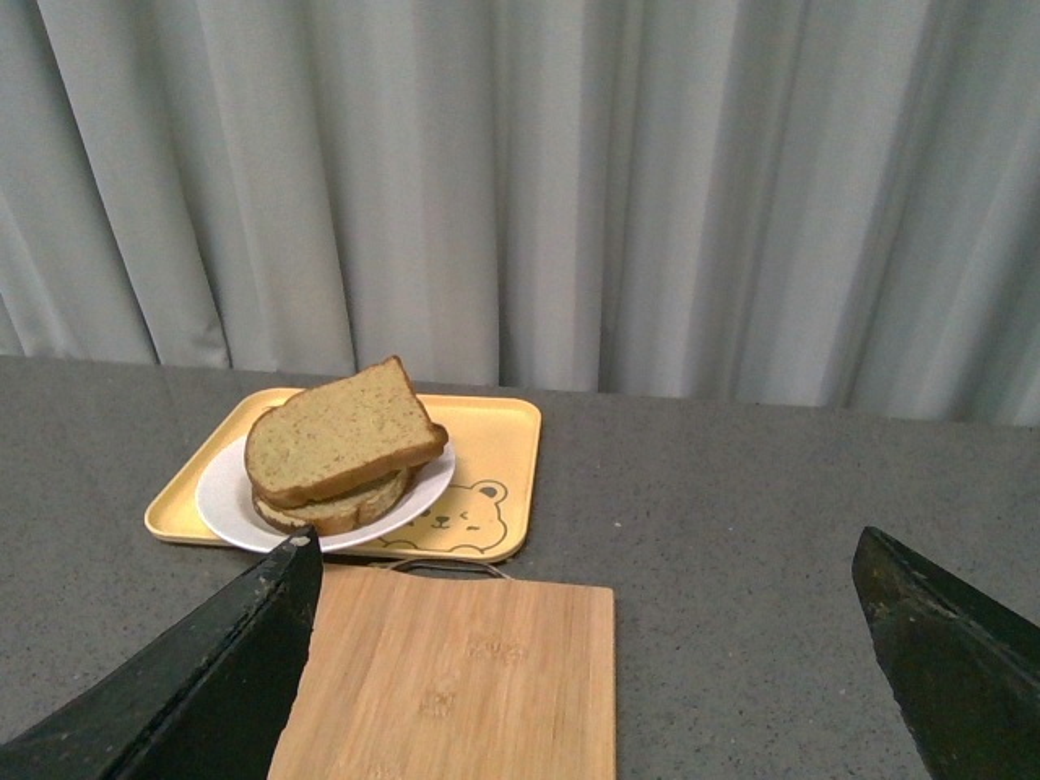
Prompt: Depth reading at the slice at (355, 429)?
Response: 49.3 cm.

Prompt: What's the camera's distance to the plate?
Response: 49.3 cm.

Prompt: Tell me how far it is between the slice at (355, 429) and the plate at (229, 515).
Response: 11.7 cm.

